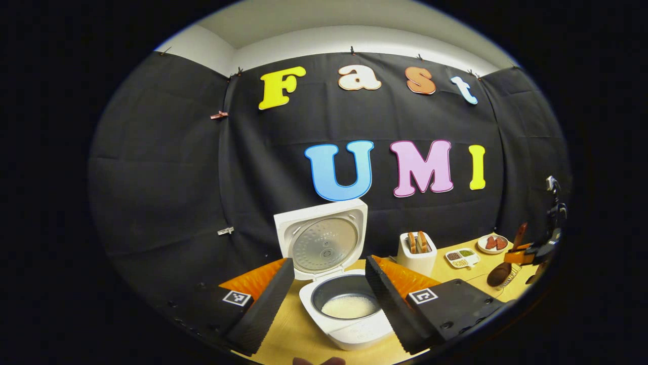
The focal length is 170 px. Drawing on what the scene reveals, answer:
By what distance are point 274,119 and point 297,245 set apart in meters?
0.714

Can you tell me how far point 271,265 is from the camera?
12.2cm

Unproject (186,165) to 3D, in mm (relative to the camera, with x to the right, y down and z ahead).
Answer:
(-656, -109, 552)

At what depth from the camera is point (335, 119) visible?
2.414 feet

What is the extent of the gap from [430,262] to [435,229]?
362 mm

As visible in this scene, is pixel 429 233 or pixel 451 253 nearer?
pixel 451 253

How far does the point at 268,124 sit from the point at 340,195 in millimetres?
554

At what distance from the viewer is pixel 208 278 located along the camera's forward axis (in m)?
0.526

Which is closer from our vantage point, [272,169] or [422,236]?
[422,236]

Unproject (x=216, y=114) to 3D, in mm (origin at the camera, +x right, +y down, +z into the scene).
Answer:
(-644, -479, 717)

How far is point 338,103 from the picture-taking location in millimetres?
726

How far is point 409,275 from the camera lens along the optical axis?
3.62 inches

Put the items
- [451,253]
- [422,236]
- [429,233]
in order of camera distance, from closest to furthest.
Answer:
[422,236]
[451,253]
[429,233]

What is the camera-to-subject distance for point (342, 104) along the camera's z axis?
0.725 m

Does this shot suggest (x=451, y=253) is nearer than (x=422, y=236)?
No

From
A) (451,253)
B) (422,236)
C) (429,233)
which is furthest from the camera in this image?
(429,233)

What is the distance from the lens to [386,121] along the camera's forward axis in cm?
71.1

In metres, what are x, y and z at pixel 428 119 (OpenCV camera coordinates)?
(0.547, -0.393, 0.665)

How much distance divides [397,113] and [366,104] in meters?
0.169

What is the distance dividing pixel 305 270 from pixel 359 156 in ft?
1.940

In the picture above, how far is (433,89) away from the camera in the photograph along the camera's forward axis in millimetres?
627

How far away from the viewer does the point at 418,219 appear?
71.2 cm

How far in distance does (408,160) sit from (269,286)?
2.595ft
